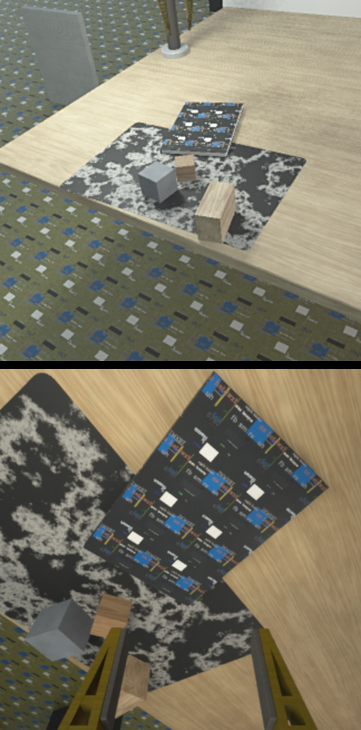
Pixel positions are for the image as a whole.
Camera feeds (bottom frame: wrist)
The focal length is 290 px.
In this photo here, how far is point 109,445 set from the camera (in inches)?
11.20

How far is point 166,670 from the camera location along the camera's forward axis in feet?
1.681

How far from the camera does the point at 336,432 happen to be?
266 millimetres

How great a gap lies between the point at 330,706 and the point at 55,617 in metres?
0.546

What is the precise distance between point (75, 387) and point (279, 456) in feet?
0.623

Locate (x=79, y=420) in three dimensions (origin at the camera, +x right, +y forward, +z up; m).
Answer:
(-0.091, 0.272, 0.118)

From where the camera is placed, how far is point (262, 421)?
9.91 inches

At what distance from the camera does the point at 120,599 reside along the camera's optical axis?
1.328 feet

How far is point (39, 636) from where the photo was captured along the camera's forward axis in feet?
1.247

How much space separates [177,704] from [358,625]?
36.9cm

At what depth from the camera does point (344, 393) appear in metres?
0.246

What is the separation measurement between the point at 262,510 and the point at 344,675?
392mm

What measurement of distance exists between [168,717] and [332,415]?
2.031 ft

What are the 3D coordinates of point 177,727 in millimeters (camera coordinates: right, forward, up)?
(-5, 647, -392)

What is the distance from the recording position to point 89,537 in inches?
13.55

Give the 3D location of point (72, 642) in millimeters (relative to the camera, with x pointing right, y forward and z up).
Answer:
(-138, 386, -119)

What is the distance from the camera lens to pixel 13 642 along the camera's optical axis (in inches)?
67.07
